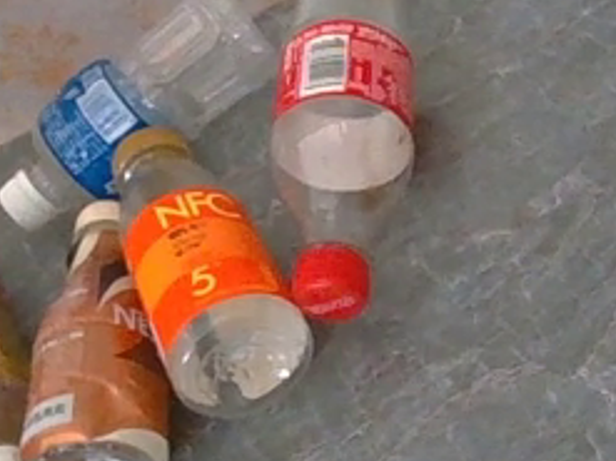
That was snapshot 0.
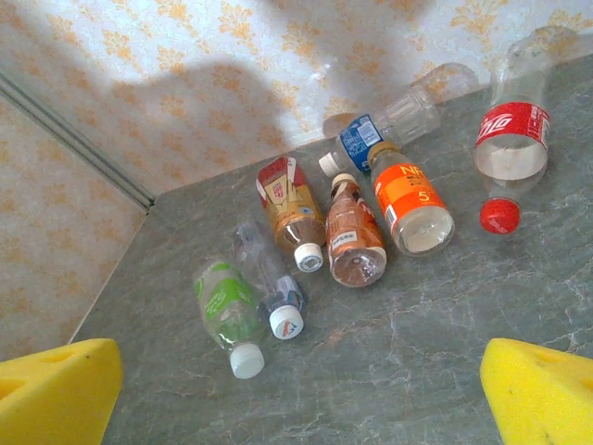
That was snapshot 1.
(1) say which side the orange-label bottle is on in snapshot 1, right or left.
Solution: right
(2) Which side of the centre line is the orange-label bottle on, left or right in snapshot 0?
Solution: left
